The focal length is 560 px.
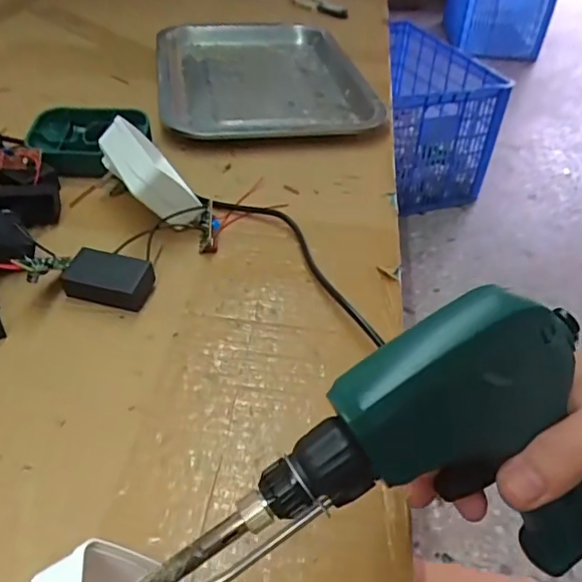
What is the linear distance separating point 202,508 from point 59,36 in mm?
651

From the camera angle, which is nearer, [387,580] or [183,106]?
[387,580]

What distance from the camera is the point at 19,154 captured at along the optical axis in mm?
421

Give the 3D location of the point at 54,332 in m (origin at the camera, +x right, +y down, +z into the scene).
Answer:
(-0.138, 0.024, 0.328)

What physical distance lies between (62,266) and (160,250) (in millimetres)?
66

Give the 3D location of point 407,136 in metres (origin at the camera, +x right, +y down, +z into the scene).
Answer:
(0.406, -0.535, 1.954)

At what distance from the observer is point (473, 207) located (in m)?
2.013

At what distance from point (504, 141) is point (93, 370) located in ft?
7.487

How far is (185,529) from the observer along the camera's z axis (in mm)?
241

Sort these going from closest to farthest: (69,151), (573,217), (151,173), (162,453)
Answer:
(162,453) < (151,173) < (69,151) < (573,217)

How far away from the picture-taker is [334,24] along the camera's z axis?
0.893m

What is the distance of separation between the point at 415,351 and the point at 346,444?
39 millimetres

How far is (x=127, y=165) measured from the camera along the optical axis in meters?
0.379

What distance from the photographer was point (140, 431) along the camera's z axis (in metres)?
0.276

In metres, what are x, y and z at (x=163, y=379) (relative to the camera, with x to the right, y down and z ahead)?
(-0.069, 0.048, 0.302)

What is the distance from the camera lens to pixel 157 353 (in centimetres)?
31.7

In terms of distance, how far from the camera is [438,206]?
2.030m

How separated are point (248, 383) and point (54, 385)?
0.102 meters

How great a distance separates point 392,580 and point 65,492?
0.479ft

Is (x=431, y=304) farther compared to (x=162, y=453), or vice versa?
(x=431, y=304)

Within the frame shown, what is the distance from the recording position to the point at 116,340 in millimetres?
325

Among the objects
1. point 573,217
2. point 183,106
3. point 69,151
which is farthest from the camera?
point 573,217

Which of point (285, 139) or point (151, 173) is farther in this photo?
point (285, 139)
